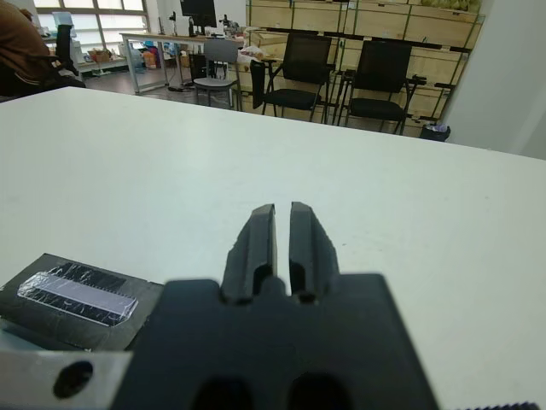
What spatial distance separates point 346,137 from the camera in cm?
56.9

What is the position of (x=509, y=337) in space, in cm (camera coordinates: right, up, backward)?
(18.0, -9.4, -19.5)

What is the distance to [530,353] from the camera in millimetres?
185

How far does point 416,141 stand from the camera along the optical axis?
58.3cm

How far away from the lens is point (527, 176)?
0.467 metres

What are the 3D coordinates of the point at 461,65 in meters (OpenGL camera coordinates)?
(1.547, 1.319, -2.137)

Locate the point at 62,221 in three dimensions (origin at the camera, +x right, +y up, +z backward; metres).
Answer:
(-0.236, -0.003, -0.270)

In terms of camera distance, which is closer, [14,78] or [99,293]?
[99,293]

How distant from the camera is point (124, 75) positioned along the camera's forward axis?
173.92 inches

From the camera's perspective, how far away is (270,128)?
591 mm

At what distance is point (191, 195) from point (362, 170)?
279 mm

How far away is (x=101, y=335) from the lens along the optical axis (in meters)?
0.156

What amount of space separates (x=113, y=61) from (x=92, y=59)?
0.951 ft

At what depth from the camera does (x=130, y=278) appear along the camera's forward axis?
0.626 feet

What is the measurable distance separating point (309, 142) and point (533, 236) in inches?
15.20

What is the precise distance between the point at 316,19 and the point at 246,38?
814mm

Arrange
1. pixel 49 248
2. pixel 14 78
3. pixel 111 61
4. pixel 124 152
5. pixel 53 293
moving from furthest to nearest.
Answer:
pixel 111 61 > pixel 14 78 > pixel 124 152 > pixel 49 248 > pixel 53 293

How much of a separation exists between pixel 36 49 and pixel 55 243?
2340mm

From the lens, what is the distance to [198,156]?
1.422 feet

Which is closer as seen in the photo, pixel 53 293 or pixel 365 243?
pixel 53 293

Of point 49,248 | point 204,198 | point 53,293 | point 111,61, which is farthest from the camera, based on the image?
point 111,61

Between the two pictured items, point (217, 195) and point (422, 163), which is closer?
point (217, 195)

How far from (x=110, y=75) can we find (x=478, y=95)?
5.318 metres
